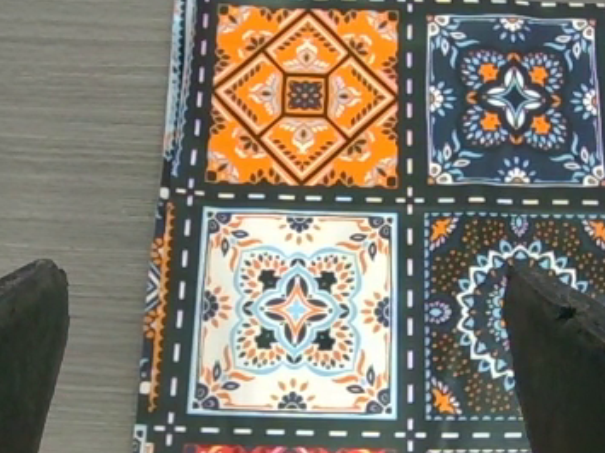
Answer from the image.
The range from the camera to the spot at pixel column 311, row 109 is 0.41 m.
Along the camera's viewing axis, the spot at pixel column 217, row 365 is 0.37 m out.
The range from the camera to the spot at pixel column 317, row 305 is 0.38 m.
